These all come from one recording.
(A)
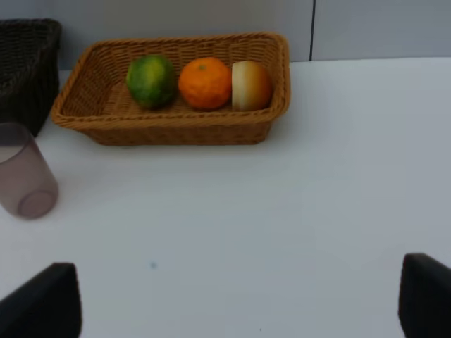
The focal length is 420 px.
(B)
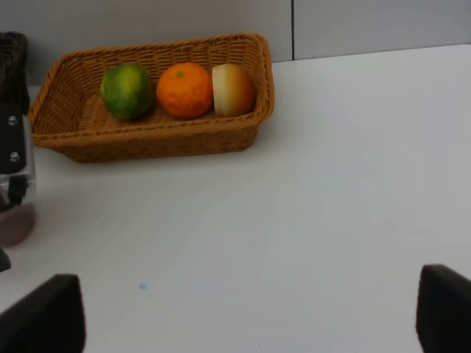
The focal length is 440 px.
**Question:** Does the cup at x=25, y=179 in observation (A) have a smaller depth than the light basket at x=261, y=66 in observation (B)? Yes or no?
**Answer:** Yes

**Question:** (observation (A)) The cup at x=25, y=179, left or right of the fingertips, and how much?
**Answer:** Left: 19 centimetres

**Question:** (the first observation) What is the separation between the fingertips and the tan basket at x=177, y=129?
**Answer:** 36 centimetres

